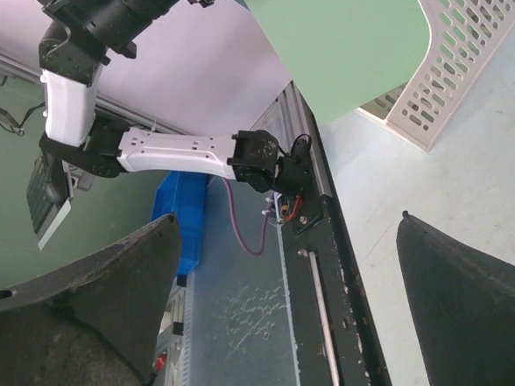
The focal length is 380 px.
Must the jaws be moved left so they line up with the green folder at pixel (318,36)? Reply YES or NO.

NO

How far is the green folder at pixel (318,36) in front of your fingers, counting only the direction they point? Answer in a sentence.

The green folder at pixel (318,36) lies ahead of the gripper tips, along the gripper axis, by 35.3 centimeters.

